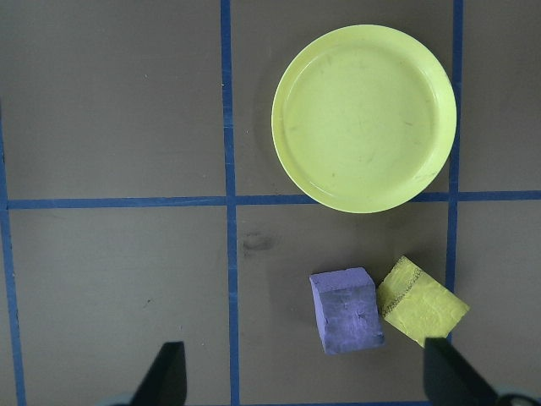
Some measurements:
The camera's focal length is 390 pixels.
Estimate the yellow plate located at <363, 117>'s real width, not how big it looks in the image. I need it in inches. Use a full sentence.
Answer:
For the yellow plate located at <363, 117>, the width is 7.3 in.
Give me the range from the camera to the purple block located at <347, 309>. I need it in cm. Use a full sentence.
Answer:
In this image, the depth of the purple block located at <347, 309> is roughly 36.9 cm.
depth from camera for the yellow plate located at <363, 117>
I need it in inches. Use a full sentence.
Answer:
The camera is separated from the yellow plate located at <363, 117> by 15.9 in.
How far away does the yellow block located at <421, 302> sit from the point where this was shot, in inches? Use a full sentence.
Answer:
The yellow block located at <421, 302> sits 14.5 in from the camera.
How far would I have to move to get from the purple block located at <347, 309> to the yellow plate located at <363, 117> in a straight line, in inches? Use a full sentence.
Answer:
In the real scene, the purple block located at <347, 309> and the yellow plate located at <363, 117> are separated by 7.6 in, point to point.
